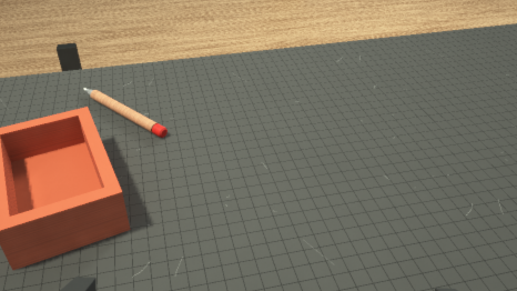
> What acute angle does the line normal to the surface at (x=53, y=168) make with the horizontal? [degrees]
90
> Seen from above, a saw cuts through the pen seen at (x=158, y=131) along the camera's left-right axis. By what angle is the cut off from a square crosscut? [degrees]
54
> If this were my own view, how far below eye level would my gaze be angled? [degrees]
39
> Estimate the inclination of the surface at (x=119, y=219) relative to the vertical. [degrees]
0
